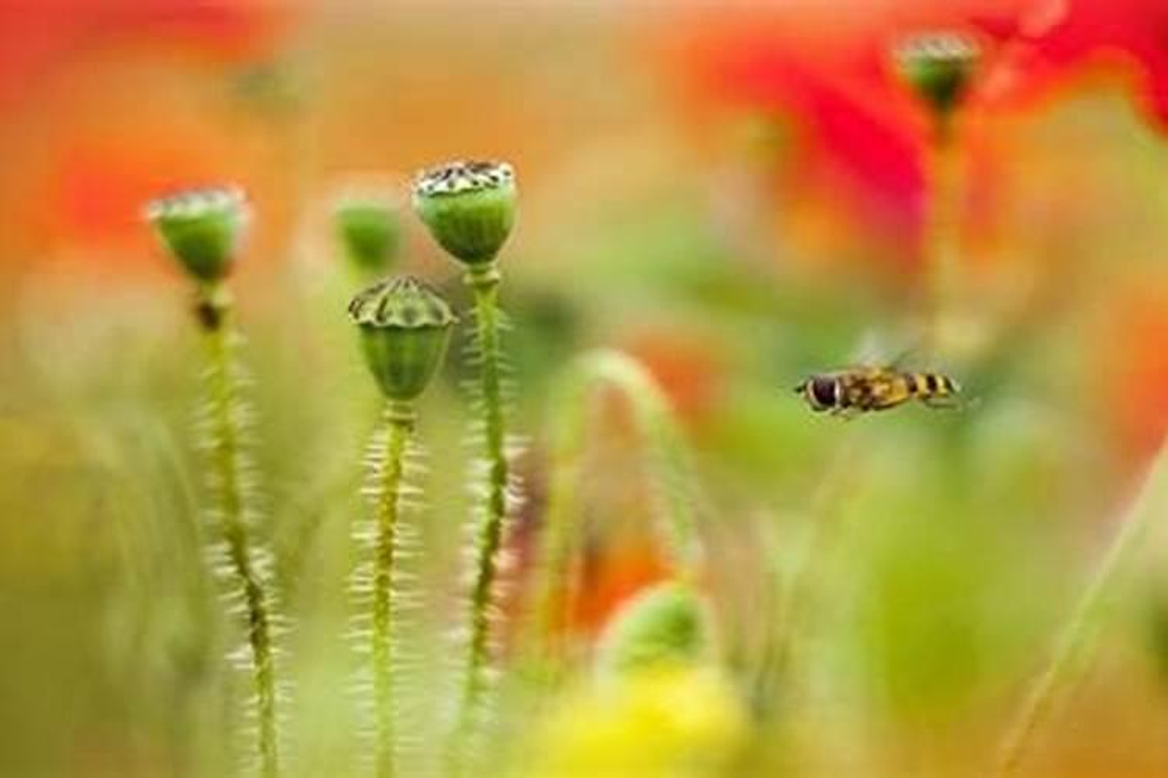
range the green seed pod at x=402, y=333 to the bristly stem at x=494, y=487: 2 cm
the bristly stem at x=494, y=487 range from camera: 43 cm
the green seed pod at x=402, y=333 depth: 42 cm
